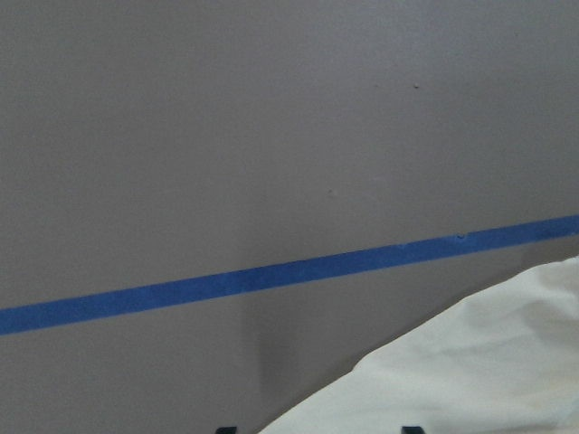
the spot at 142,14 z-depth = 7.4 inches
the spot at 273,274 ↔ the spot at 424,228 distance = 3.0 inches
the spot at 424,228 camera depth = 7.9 inches
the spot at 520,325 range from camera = 7.8 inches
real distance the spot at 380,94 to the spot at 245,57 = 2.6 inches
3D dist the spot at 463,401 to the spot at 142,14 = 8.9 inches
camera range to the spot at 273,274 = 7.3 inches
